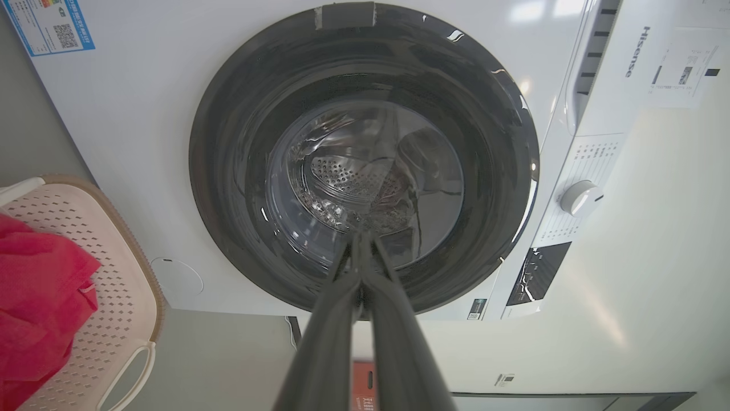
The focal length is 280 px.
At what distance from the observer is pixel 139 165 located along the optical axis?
424mm

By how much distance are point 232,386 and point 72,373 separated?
633mm

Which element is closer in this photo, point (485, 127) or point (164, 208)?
point (485, 127)

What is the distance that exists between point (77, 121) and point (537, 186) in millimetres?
667

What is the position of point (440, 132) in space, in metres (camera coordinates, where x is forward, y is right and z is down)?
(0.364, 0.103, -0.082)

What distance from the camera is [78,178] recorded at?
0.317 meters

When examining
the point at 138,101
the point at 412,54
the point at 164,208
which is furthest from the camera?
the point at 164,208

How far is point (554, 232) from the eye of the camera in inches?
17.97

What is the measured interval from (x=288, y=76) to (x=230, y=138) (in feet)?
0.380

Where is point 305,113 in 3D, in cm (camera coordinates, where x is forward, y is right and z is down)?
(36.8, -7.3, -10.8)

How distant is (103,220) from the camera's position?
0.363m

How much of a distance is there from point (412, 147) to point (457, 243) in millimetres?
169

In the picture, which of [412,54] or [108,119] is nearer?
[412,54]

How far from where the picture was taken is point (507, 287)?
51.1 cm

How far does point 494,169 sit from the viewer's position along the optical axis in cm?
36.6

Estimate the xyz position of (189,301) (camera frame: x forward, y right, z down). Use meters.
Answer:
(0.604, -0.380, 0.236)

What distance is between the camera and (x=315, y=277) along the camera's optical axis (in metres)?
0.482

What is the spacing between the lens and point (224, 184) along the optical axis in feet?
1.311

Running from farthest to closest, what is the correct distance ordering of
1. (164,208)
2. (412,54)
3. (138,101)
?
(164,208)
(138,101)
(412,54)

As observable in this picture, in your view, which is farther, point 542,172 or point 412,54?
point 542,172

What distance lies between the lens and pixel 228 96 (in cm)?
33.2

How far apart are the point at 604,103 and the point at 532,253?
0.256 meters

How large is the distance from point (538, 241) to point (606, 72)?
265 millimetres
